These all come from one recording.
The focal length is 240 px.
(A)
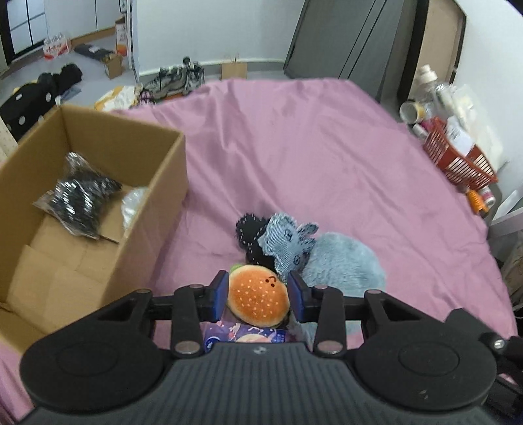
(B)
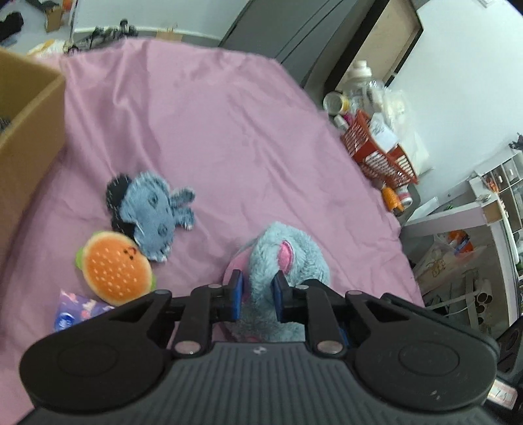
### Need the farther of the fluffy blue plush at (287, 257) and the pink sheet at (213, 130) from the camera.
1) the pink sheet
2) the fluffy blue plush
1

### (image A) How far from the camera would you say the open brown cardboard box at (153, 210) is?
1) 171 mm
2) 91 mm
1

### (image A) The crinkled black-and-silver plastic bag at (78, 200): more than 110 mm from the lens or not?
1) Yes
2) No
1

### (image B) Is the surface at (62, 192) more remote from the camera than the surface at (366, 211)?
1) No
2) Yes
1

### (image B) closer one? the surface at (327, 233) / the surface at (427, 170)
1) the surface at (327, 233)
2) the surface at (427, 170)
1

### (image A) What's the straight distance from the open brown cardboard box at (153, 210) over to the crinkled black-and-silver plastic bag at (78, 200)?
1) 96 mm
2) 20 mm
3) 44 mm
1

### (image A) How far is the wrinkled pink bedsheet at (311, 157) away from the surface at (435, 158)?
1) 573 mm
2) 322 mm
2

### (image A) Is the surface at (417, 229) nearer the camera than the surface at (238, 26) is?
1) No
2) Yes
2

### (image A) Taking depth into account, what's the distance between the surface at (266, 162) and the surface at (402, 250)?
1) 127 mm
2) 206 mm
2

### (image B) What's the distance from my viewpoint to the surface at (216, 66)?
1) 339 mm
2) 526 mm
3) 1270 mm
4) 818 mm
1

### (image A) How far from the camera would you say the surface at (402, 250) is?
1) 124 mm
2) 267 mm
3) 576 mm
2

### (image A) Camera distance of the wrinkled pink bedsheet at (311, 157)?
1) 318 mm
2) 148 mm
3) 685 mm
1

